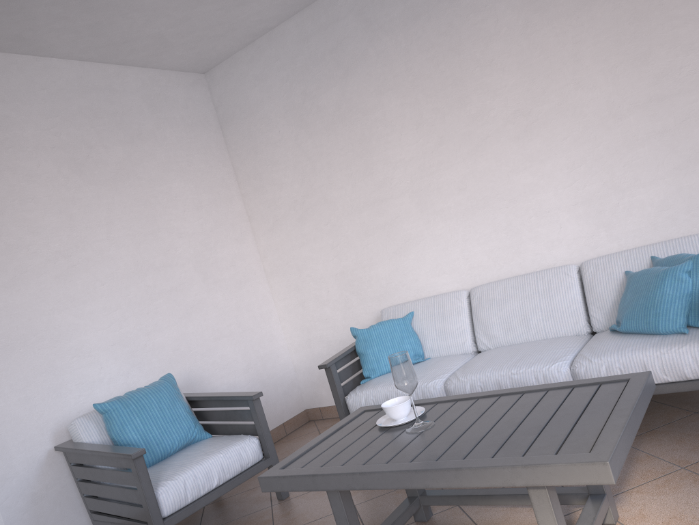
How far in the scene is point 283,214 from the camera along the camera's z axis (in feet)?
15.2

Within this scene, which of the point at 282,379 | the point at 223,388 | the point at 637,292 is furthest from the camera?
the point at 282,379

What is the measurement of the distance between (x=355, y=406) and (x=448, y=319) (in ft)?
2.53

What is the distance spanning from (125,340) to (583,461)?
296 centimetres

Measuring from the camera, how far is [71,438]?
3.34 m

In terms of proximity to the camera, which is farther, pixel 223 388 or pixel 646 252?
pixel 223 388

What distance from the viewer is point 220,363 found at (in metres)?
4.28

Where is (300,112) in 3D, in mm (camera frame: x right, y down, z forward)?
(-353, -1083, 4377)

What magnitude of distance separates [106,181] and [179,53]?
1.11 metres

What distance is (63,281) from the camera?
11.6 feet

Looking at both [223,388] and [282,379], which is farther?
[282,379]

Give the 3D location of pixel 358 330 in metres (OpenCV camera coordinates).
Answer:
(0.06, 0.43, 3.79)

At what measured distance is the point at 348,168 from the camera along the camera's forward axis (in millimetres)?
4234

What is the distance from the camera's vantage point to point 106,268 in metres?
3.76

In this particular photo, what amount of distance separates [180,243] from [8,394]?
149cm

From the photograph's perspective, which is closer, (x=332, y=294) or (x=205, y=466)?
(x=205, y=466)

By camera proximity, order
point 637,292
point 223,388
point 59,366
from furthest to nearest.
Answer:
point 223,388
point 59,366
point 637,292

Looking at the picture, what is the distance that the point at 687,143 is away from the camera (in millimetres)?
3070

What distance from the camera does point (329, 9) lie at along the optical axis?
161 inches

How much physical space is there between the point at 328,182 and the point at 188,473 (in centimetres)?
223

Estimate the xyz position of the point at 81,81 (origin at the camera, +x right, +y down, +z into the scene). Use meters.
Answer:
(-1.74, -1.17, 3.94)

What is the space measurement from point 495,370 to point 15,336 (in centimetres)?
253

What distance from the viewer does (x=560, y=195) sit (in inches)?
136
